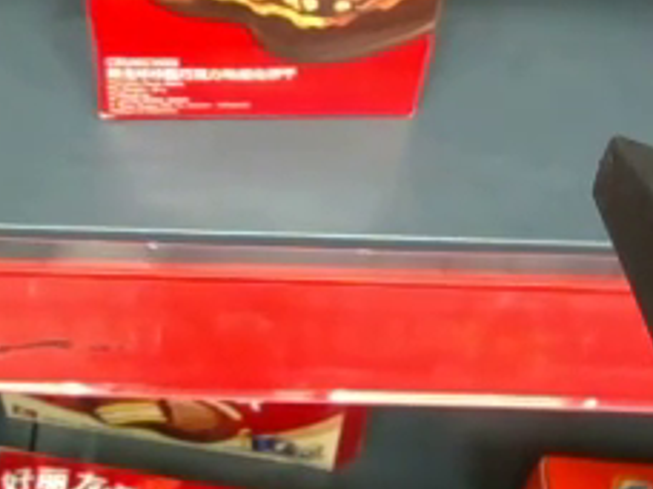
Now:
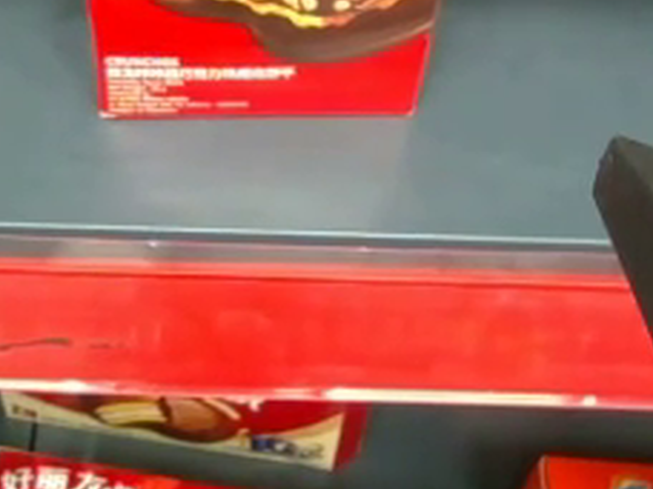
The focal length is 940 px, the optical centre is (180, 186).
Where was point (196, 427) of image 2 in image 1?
[197, 427]
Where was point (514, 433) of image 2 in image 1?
[515, 434]
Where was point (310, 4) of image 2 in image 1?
[311, 4]
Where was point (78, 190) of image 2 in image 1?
[78, 191]
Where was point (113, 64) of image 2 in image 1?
[113, 65]
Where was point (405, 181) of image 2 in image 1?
[406, 183]
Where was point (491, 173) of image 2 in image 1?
[492, 174]
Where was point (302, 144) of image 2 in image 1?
[302, 145]
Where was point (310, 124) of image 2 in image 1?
[311, 125]
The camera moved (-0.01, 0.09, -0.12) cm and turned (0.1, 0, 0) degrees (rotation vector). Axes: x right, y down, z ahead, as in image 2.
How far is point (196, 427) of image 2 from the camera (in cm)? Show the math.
Match in image 1: (197, 427)
Lens distortion: small
Corrected for the turn = (197, 427) rotated by (-0.1, 0, 0) degrees = (197, 429)
Parallax in y = 429 - 427 = 2 px, too small to triangulate
Depth ≈ 61.8 cm
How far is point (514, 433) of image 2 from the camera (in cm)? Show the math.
Match in image 1: (515, 434)
Lens distortion: small
Corrected for the turn = (515, 434) rotated by (-0.1, 0, 0) degrees = (515, 436)
Parallax in y = 436 - 433 = 3 px, too small to triangulate
Depth ≈ 64.7 cm
